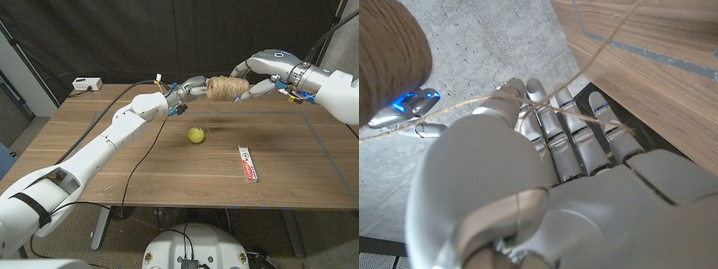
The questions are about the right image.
I'm trying to figure out if the spot at pixel (420, 70) or the spot at pixel (479, 77) is closer to the camera. Which? The spot at pixel (420, 70) is in front.
I'm trying to figure out if the spot at pixel (645, 38) or the spot at pixel (415, 59) is closer to the camera. Which? The spot at pixel (415, 59) is in front.
I'm trying to figure out if the spot at pixel (628, 105) or the spot at pixel (670, 24) is closer to the camera. Which? The spot at pixel (670, 24) is in front.
